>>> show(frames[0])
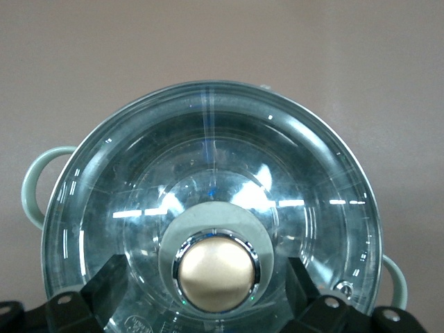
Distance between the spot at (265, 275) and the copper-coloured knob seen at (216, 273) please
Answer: 0.030 meters
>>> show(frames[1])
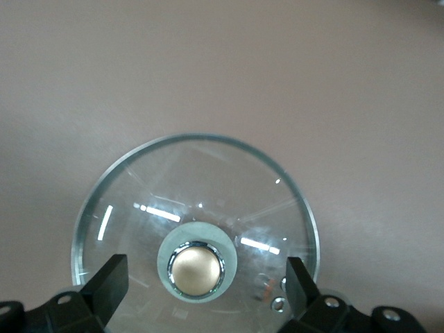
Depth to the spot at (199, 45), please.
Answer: 0.289 meters
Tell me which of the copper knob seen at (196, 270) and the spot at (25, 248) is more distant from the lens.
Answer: the spot at (25, 248)
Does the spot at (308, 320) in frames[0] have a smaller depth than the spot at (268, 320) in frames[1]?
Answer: yes
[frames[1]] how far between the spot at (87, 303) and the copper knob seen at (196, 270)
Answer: 0.104 meters
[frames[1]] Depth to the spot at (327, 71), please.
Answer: 0.295 meters
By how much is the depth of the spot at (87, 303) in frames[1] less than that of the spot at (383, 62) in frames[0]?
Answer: 0.233 meters
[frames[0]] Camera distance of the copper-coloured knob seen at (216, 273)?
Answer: 0.126 meters
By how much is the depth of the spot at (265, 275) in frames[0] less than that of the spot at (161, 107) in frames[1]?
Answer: 0.140 meters
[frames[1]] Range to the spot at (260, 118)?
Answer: 0.286 meters
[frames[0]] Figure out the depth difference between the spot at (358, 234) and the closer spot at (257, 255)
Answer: 0.031 meters
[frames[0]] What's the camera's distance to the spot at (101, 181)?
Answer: 0.170 meters
